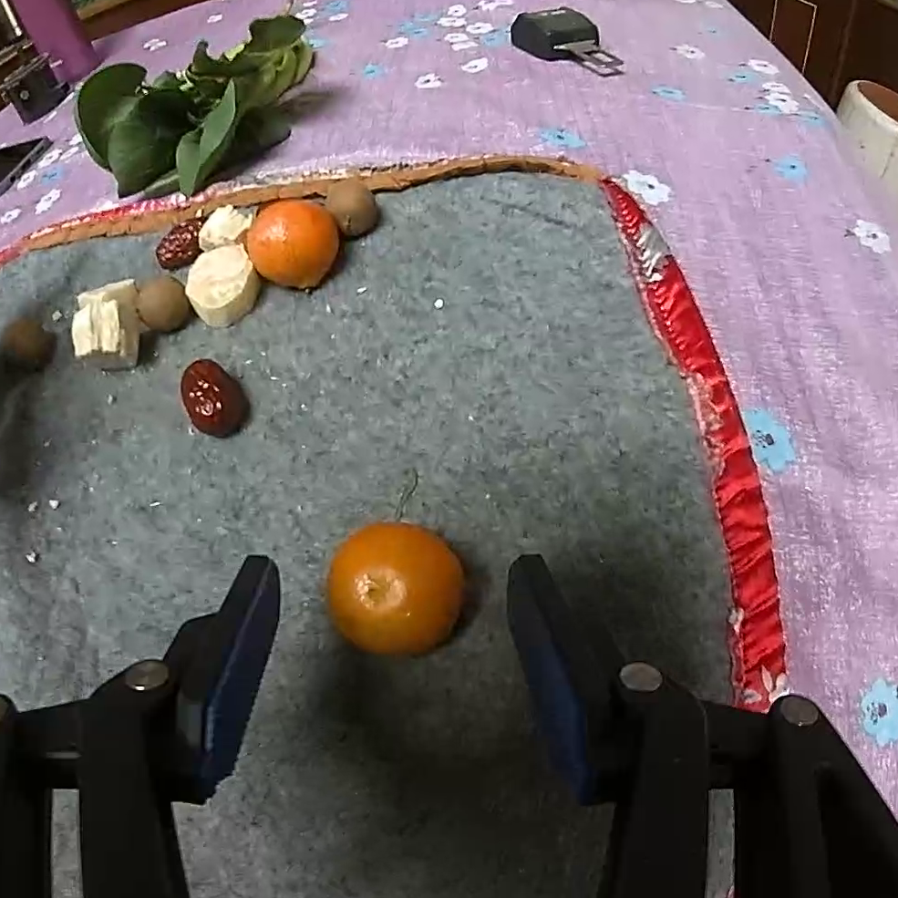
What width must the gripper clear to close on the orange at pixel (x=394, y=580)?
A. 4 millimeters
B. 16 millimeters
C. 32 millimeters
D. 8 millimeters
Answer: C.
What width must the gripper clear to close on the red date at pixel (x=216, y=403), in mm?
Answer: 20 millimeters
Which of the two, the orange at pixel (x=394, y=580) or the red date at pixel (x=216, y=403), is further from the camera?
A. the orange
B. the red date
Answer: B.
